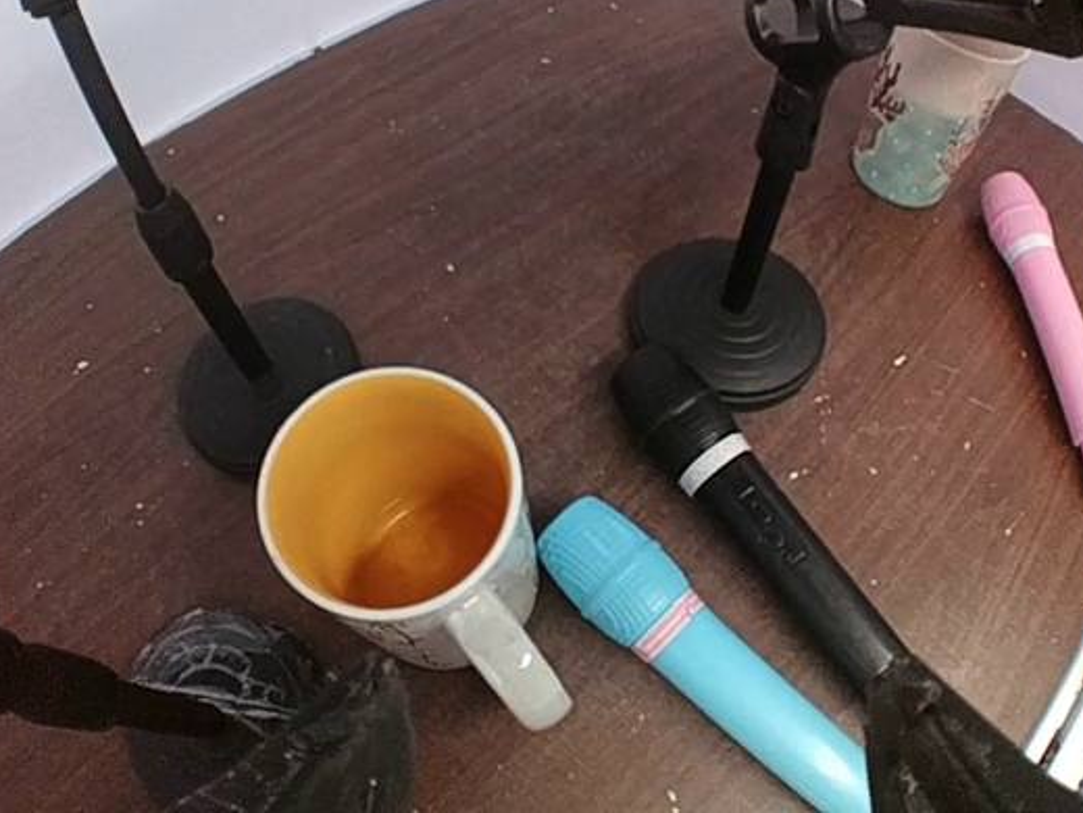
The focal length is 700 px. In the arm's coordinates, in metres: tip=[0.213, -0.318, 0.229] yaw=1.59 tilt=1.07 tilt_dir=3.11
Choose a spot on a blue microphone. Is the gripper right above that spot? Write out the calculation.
Blue microphone: pixel (677, 636)
Where the gripper would land: (598, 758)
Error right in the image ≈ 0.030 m
Error up in the image ≈ 0.049 m
Image right, in the arm's axes = (cos(yaw), sin(yaw)) = (cos(1.59), sin(1.59)) = (-0.019, 1.000)
Image up, in the arm's axes = (-sin(yaw), cos(yaw)) = (-1.000, -0.019)
Move = error right × image right + error up × image up = 0.030 × (-0.019, 1.000) + 0.049 × (-1.000, -0.019) = (-0.050, 0.029) m
New position = tip + move = (0.213, -0.318) + (-0.050, 0.029) = (0.163, -0.289) m
Distance to move = √((-0.050)² + 0.029²) = 0.058 m
Lined up (within 0.02 m)? 0.058 ≥ 0.02, so no
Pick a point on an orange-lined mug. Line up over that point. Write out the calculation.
Orange-lined mug: pixel (390, 511)
Where the gripper would land: (598, 758)
Error right in the image ≈ -0.098 m
Error up in the image ≈ 0.103 m
Image right, in the arm's axes = (cos(yaw), sin(yaw)) = (cos(1.59), sin(1.59)) = (-0.019, 1.000)
Image up, in the arm's axes = (-sin(yaw), cos(yaw)) = (-1.000, -0.019)
Move = error right × image right + error up × image up = -0.098 × (-0.019, 1.000) + 0.103 × (-1.000, -0.019) = (-0.101, -0.100) m
New position = tip + move = (0.213, -0.318) + (-0.101, -0.100) = (0.112, -0.418) m
Distance to move = √((-0.101)² + (-0.100)²) = 0.142 m
Already lined up (within 0.02 m)? 0.142 ≥ 0.02, so no
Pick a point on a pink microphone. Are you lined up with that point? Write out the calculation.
Pink microphone: pixel (1056, 324)
Where the gripper would land: (598, 758)
Error right in the image ≈ 0.279 m
Error up in the image ≈ 0.226 m
Image right, in the arm's axes = (cos(yaw), sin(yaw)) = (cos(1.59), sin(1.59)) = (-0.019, 1.000)
Image up, in the arm's axes = (-sin(yaw), cos(yaw)) = (-1.000, -0.019)
Move = error right × image right + error up × image up = 0.279 × (-0.019, 1.000) + 0.226 × (-1.000, -0.019) = (-0.231, 0.275) m
New position = tip + move = (0.213, -0.318) + (-0.231, 0.275) = (-0.018, -0.043) m
Distance to move = √((-0.231)² + 0.275²) = 0.359 m
Lined up (within 0.02 m)? 0.359 ≥ 0.02, so no
